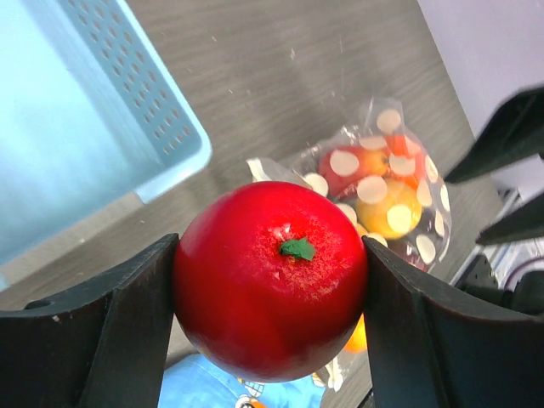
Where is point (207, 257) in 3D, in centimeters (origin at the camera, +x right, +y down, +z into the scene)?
(-2.0, 1.7, 10.6)

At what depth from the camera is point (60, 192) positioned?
0.26 m

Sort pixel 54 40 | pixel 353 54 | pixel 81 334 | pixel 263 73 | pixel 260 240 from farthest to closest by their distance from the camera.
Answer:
pixel 353 54
pixel 263 73
pixel 54 40
pixel 260 240
pixel 81 334

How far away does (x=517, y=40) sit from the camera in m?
0.55

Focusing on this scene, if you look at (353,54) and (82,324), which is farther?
(353,54)

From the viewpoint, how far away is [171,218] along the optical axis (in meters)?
0.30

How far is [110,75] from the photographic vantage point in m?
0.28

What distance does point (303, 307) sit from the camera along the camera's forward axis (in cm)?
10.1

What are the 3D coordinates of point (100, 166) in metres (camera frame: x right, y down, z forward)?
(-0.141, -0.032, 0.273)

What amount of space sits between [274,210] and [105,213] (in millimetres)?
132

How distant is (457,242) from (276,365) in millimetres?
525

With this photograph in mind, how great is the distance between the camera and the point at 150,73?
236 millimetres

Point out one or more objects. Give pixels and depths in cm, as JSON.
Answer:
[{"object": "glossy red fake fruit", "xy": [272, 276], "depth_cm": 10.1}]

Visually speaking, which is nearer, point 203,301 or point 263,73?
point 203,301

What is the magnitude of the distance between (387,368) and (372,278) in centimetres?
2.9

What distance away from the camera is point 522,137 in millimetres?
211

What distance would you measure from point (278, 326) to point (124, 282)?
0.151ft

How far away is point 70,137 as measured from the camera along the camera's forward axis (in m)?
0.26
